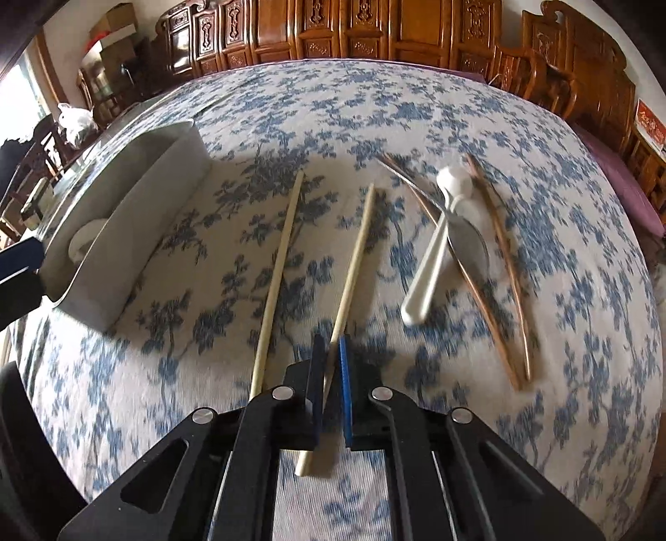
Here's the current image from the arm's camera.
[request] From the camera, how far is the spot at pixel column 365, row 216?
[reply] Roughly 169mm
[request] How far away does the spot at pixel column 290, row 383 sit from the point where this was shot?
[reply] Roughly 87mm
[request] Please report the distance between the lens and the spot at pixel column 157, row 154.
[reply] Roughly 226mm
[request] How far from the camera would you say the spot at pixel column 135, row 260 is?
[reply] Roughly 157mm
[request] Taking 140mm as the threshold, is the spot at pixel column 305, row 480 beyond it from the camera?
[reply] No
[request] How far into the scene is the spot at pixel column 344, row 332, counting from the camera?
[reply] Roughly 134mm
